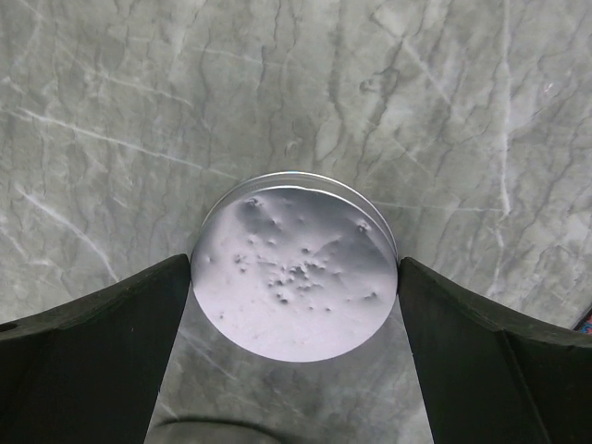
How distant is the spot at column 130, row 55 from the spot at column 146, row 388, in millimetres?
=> 110
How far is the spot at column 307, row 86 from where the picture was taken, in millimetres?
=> 126
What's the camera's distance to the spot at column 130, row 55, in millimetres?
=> 125
